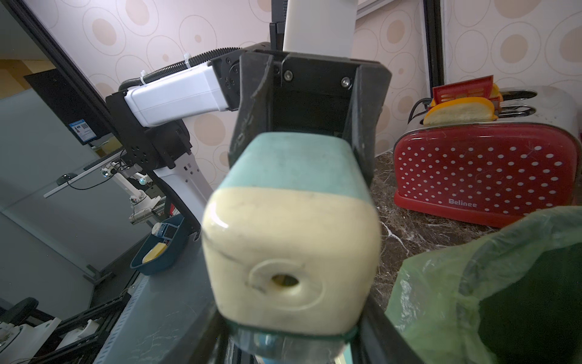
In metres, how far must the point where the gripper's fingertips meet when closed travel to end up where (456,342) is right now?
0.106

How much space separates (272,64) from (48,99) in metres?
0.992

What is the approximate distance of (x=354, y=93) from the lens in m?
0.118

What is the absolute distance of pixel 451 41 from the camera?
1.996 ft

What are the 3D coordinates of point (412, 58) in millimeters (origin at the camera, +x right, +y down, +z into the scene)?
(407, -381, 676)

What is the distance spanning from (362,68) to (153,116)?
311mm

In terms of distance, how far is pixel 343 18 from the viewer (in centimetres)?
14.0

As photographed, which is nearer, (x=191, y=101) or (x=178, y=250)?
(x=191, y=101)

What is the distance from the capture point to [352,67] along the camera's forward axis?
0.132 metres

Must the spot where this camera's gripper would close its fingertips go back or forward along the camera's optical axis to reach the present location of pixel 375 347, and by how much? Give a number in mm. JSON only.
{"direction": "back", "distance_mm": 41}

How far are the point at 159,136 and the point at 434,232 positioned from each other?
0.566 meters

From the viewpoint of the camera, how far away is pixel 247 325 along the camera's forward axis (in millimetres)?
61

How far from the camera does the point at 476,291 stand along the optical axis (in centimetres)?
13.6

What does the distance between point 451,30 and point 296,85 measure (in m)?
0.736

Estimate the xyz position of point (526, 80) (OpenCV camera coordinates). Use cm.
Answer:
(54.7, -21.7, 47.0)

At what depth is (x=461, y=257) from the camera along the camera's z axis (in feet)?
0.504

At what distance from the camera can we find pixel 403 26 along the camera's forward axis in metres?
0.632

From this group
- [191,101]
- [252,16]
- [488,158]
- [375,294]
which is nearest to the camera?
[191,101]

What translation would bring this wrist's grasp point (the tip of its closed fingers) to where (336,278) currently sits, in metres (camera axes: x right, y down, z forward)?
(0.011, -0.028, -0.045)

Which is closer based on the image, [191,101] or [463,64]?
[191,101]

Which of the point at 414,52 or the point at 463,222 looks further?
the point at 414,52

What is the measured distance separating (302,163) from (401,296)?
0.199 meters

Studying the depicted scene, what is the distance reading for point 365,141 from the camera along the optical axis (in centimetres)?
9.8

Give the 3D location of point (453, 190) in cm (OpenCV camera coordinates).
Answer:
(31.7, 1.7, 39.5)

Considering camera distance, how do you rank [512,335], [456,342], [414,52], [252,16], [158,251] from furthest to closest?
[158,251] → [414,52] → [252,16] → [512,335] → [456,342]

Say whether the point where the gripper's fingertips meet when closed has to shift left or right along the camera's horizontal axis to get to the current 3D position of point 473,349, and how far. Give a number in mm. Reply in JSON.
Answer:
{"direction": "right", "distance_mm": 102}

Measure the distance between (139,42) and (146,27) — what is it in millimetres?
44
